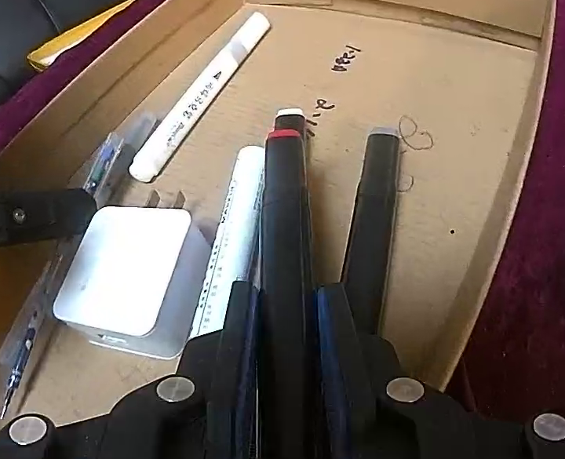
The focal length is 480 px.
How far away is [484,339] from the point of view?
152 mm

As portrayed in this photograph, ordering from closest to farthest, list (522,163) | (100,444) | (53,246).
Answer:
(100,444) → (522,163) → (53,246)

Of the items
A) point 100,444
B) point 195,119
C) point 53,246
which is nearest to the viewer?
point 100,444

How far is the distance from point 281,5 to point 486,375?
0.252 metres

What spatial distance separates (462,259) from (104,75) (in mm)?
200

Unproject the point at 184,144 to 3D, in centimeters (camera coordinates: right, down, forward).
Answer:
(-4.9, -4.1, 23.1)

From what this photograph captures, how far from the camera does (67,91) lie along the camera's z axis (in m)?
0.224

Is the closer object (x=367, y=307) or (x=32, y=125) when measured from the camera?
(x=367, y=307)

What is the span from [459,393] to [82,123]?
0.217 metres

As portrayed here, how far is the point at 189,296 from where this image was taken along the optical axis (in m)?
0.165

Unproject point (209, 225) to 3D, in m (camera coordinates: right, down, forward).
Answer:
(-0.030, -0.001, 0.198)

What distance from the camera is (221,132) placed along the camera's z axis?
23.0 cm

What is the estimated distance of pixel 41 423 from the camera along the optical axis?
0.068 metres

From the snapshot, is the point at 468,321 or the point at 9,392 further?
the point at 9,392

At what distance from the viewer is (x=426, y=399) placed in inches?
3.03

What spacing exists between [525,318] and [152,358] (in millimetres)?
133

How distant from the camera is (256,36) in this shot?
263 mm

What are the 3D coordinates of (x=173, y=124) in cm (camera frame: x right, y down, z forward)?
(-5.3, -5.0, 22.6)

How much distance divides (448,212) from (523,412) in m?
0.080

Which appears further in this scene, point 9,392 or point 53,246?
point 53,246

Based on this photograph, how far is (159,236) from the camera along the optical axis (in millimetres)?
167

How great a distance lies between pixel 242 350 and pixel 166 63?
0.729 feet

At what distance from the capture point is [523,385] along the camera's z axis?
0.457 feet
